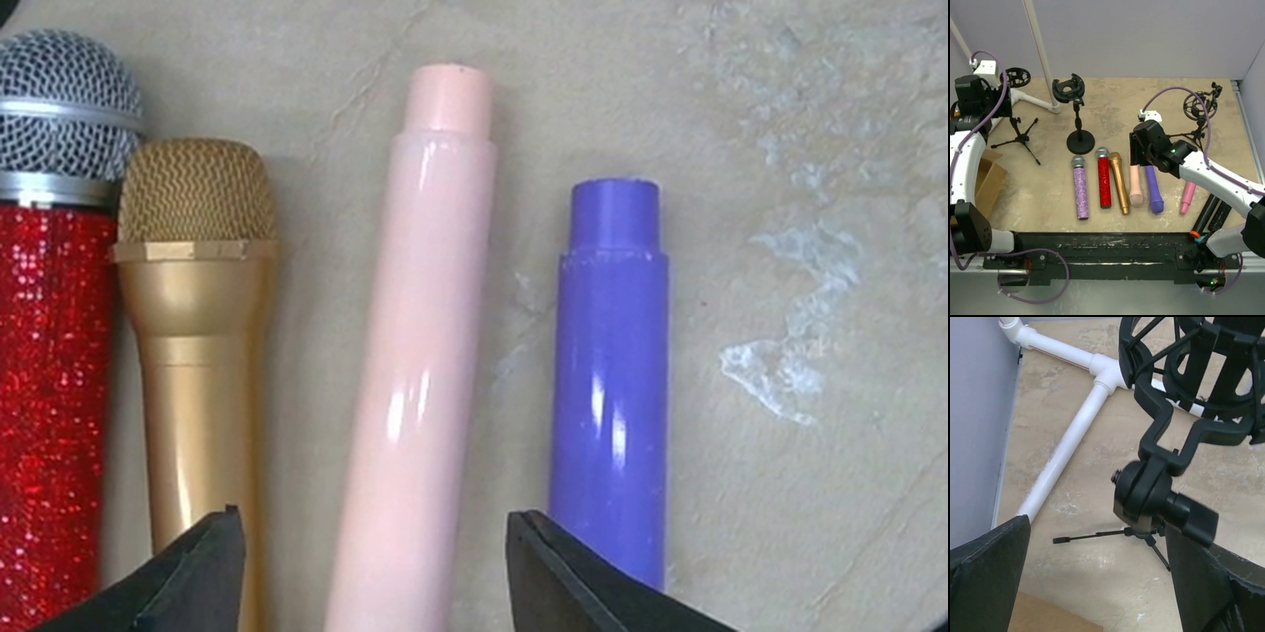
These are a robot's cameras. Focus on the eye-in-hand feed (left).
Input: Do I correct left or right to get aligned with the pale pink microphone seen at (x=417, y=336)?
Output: right
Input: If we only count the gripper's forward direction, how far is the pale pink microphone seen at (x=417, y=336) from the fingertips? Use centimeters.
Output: approximately 9.6cm
